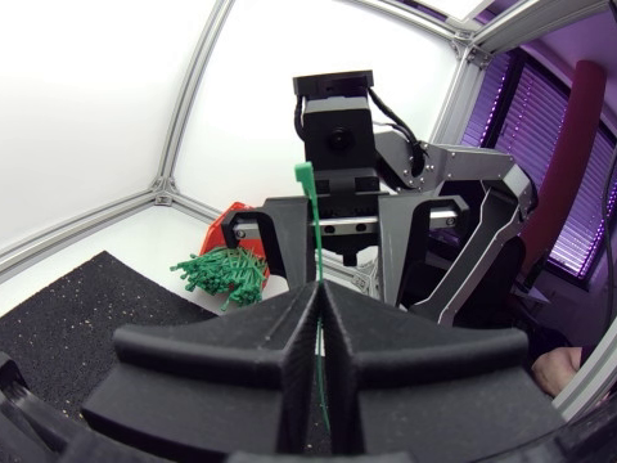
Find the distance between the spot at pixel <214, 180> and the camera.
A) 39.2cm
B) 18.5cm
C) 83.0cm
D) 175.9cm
C)
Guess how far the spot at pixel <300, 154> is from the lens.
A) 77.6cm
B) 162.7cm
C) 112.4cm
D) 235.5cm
A)
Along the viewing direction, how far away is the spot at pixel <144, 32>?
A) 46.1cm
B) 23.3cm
A)
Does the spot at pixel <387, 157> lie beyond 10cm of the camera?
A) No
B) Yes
B)
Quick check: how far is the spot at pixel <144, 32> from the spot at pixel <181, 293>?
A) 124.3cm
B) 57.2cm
B)
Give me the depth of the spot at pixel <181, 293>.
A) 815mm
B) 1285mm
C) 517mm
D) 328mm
C)
